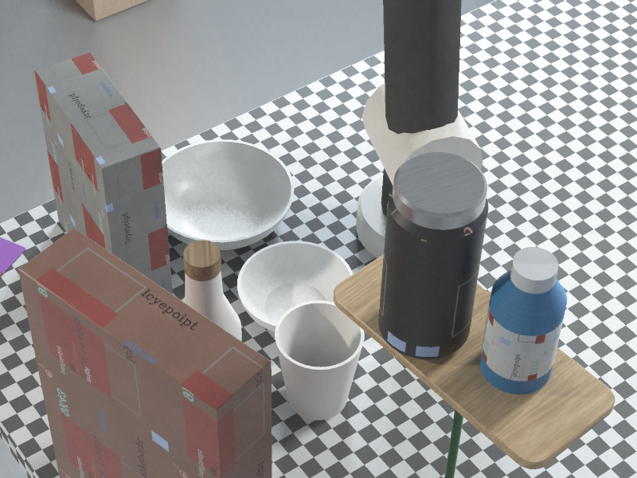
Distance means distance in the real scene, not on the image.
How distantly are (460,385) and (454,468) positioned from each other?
15.9cm

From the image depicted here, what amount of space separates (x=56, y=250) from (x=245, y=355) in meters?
0.174

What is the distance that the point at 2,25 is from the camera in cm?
269.3

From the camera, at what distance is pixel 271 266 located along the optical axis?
141.2 centimetres

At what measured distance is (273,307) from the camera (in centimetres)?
139.3

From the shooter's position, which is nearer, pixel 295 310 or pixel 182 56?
pixel 295 310

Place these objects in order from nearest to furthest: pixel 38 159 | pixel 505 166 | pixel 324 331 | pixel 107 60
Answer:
pixel 324 331 → pixel 505 166 → pixel 38 159 → pixel 107 60

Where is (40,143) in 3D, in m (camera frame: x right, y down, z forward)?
(-0.488, -0.167, 2.465)

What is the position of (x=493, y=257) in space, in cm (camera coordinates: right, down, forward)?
(18.1, 1.9, 145.1)

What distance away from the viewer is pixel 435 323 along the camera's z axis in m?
0.963

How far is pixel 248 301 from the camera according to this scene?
1.379m

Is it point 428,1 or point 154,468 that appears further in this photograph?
point 428,1

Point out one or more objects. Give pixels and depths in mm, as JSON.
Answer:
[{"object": "bottle", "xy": [524, 323], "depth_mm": 926}]

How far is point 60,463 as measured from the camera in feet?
3.953

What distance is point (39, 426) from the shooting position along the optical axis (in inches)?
50.88

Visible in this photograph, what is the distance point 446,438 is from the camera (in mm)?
1292

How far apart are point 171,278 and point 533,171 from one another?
418mm

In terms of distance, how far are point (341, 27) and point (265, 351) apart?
4.755 ft
